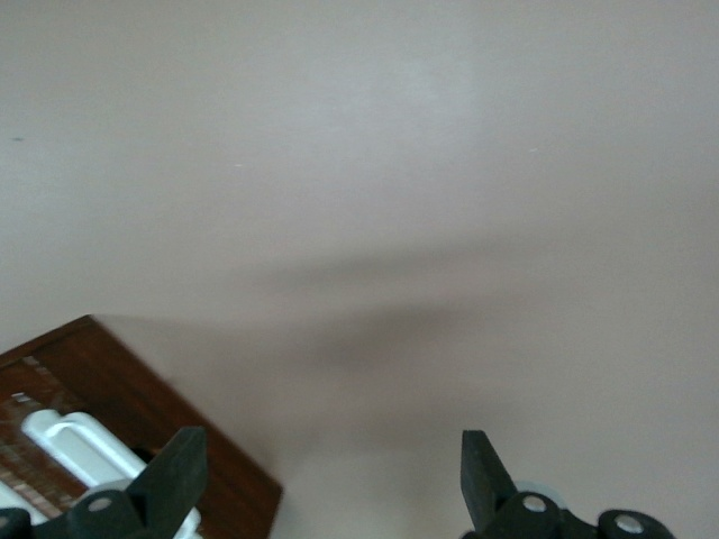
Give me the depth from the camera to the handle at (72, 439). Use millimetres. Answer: ~407 millimeters
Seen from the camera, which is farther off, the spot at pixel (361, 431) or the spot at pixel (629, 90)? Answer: The spot at pixel (361, 431)
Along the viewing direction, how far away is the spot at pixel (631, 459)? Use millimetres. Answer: ~576 millimeters
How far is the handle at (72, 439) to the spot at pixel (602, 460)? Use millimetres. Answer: ~625 millimeters
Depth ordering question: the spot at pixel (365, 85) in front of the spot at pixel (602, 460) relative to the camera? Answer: Yep
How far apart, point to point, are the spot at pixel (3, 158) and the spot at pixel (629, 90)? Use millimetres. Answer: ~713 millimeters
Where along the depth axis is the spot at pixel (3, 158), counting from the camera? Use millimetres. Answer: ~513 millimeters
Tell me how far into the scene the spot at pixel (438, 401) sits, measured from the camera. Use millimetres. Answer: ~567 millimeters
